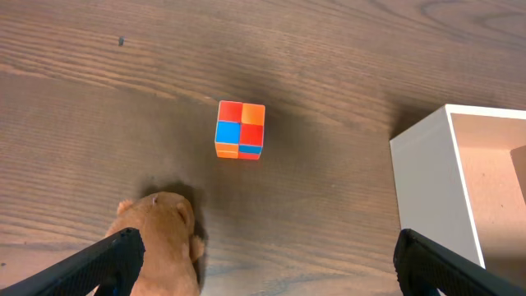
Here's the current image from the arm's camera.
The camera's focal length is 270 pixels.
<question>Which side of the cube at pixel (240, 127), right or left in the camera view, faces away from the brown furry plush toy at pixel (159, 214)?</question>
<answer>Right.</answer>
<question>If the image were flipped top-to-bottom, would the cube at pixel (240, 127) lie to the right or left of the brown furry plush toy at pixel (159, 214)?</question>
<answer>Right.</answer>
